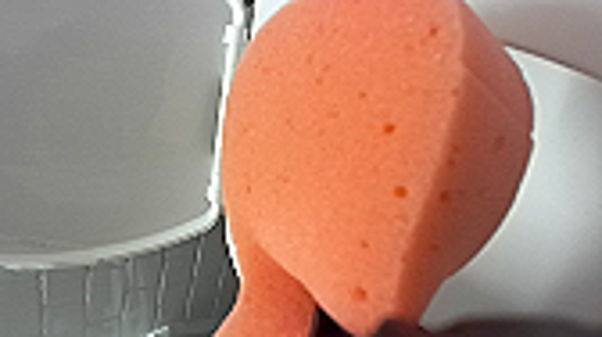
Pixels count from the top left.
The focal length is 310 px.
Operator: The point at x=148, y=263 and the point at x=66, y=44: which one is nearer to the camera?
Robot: The point at x=66, y=44
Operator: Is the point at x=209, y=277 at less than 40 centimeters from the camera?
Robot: No
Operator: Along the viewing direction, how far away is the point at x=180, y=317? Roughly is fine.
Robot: Approx. 85 centimeters
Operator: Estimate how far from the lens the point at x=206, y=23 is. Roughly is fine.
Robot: Approx. 34 centimeters
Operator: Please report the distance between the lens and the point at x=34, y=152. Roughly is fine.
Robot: Approx. 33 centimeters
